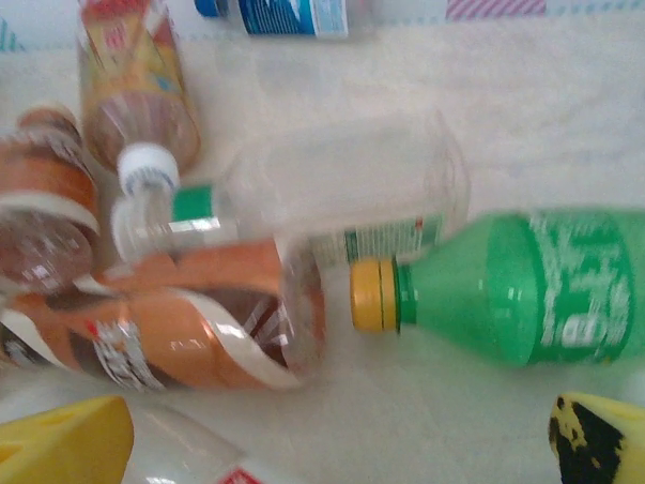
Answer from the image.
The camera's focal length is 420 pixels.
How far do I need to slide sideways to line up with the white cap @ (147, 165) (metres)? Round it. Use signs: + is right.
-0.10
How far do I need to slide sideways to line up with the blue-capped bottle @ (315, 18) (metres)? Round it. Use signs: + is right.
-0.02
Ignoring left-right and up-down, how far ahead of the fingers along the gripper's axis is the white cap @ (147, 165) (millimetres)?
152
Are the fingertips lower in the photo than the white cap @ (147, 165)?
yes
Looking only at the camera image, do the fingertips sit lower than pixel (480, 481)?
no
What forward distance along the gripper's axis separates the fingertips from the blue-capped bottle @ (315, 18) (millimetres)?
317
